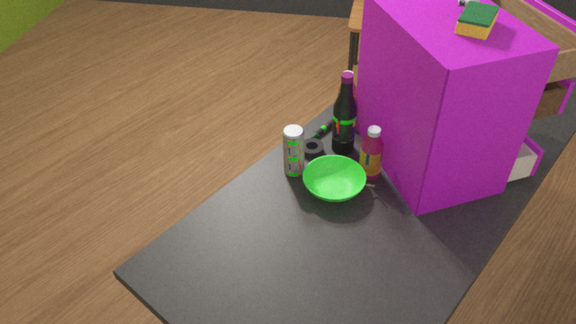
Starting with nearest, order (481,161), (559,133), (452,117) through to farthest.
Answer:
(452,117), (481,161), (559,133)

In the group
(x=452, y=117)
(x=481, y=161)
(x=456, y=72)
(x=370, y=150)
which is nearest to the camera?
(x=456, y=72)

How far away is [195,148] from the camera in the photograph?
2.580 m

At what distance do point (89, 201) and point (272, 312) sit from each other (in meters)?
1.641

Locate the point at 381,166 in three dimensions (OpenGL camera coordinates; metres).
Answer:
(0.242, -0.011, -1.252)

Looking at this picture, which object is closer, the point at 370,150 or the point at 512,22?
the point at 512,22

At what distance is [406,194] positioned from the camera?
1.144 metres

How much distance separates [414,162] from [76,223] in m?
1.714

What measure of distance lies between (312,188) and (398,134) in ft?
0.793

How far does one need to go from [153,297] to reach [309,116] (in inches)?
74.57

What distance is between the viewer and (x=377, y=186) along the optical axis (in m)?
1.198

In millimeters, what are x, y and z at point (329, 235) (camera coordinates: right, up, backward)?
(93, -166, -1091)

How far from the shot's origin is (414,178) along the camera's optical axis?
108.4 cm

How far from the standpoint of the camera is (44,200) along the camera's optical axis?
2322 mm

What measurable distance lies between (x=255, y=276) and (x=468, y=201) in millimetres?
540

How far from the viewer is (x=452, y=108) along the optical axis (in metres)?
0.928

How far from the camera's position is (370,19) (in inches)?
44.12

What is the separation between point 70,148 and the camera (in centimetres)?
260.6

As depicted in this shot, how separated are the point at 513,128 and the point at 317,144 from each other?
1.586 feet

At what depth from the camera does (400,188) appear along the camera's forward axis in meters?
1.168

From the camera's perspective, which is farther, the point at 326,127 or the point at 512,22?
the point at 326,127

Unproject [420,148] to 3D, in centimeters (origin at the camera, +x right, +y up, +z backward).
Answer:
(28.1, 2.8, -102.6)

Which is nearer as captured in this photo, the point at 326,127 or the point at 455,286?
the point at 455,286
